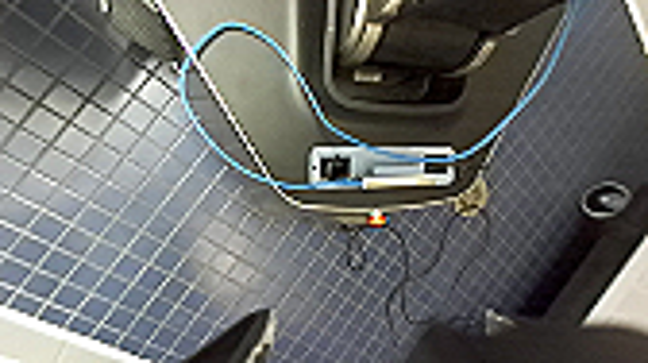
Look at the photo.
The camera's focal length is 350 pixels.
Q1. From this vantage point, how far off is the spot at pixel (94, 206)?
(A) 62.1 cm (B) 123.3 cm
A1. (A)

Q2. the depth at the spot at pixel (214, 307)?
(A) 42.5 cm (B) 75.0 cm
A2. (B)

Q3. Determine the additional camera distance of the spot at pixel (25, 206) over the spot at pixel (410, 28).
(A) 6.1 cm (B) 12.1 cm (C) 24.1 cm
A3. (C)

